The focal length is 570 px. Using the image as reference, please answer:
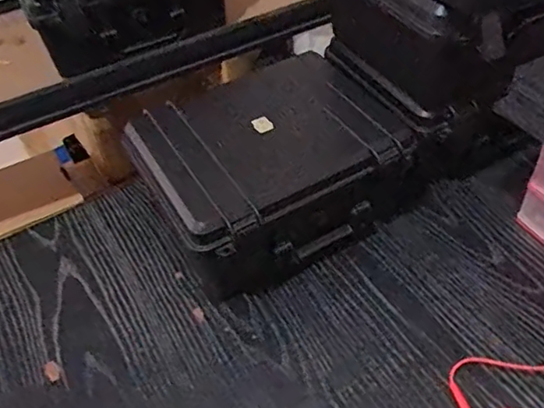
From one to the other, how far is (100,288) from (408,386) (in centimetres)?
34.6

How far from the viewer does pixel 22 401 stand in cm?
57.8

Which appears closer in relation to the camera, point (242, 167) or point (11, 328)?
point (11, 328)

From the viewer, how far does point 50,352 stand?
60.9 cm

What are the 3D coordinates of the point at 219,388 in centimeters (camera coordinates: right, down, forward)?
(-5.0, 17.5, 56.0)

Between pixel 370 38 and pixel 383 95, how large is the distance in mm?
69

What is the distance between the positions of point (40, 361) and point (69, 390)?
5.3 centimetres

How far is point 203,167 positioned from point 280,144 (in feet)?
0.333

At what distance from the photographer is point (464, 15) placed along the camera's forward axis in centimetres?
55.2

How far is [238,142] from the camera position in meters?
0.712

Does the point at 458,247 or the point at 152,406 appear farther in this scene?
the point at 458,247

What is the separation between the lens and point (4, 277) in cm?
67.9

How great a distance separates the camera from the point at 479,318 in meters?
0.593

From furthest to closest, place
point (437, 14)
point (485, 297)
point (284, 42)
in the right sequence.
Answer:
point (284, 42)
point (485, 297)
point (437, 14)

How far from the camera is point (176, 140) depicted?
69.1cm

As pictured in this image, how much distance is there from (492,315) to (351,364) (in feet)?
0.512

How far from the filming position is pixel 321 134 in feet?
2.373

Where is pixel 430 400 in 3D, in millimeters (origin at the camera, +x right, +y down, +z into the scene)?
(147, 181, 541)

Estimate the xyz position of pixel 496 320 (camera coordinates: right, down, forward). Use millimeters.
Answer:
(229, 118, 590)

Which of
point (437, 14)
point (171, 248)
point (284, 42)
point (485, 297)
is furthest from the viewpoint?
point (284, 42)

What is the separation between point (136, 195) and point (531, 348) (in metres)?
0.470

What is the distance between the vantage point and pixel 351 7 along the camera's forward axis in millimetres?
685

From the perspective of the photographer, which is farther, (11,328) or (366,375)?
(11,328)
